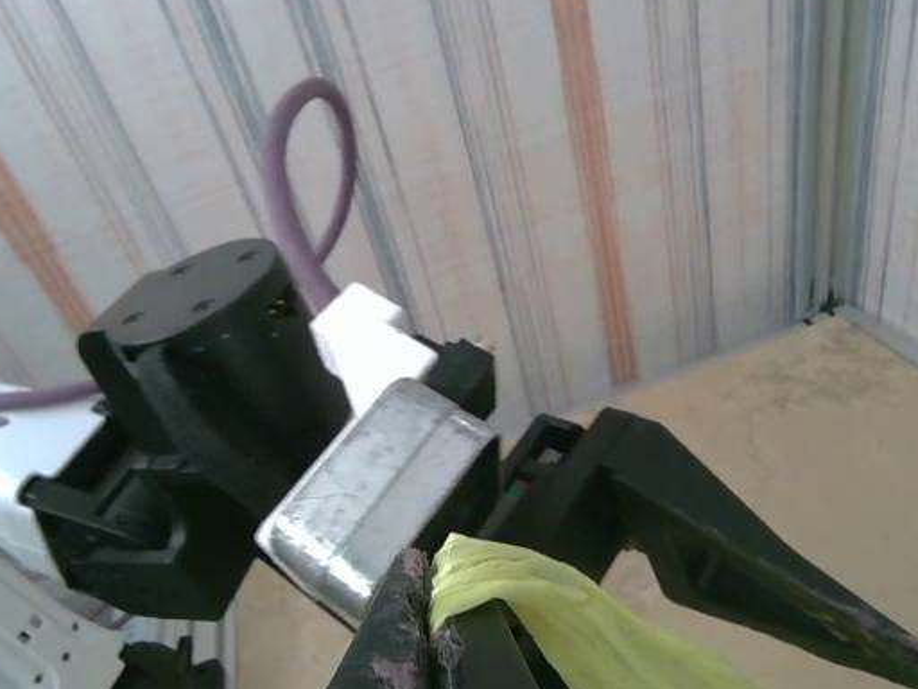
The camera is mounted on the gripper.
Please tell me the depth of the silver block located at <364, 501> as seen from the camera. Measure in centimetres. In this image, the depth of the silver block located at <364, 501> is roughly 12.3 centimetres.
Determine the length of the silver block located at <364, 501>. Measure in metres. Along its longest axis, the silver block located at <364, 501> measures 0.042 metres.
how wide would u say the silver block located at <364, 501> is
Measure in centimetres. The breadth of the silver block located at <364, 501> is about 2.3 centimetres.
